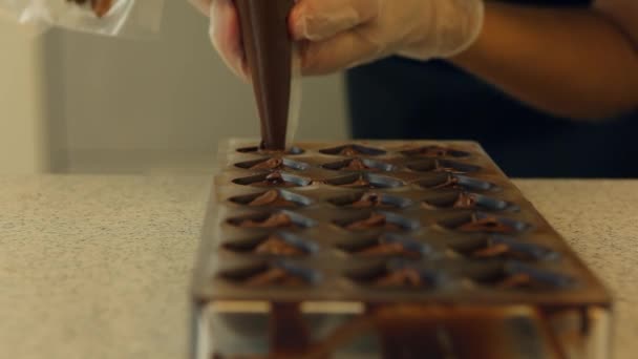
Q: If you measured straight from the chocolate dollop in mold at (519,277) to the brown chocolate at (387,251) with a ruler, what would you get? Roughly is fine. Say it as you would aloud.
A: Five centimetres
Q: Give the true size of the chocolate dollop in mold at (519,277) along its longest axis. Roughly is fine. Say it as you would aloud.
A: Four centimetres
